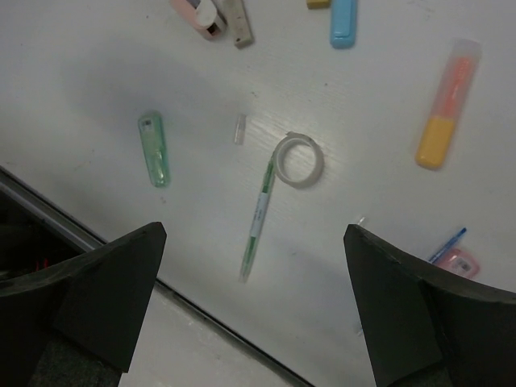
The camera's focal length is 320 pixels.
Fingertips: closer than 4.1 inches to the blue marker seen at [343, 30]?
no
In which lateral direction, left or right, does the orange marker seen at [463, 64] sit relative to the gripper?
right
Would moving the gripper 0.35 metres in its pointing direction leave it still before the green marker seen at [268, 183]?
no
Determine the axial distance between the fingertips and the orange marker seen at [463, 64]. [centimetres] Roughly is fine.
19 centimetres
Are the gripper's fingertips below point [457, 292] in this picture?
no
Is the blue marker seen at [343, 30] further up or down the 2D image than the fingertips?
up
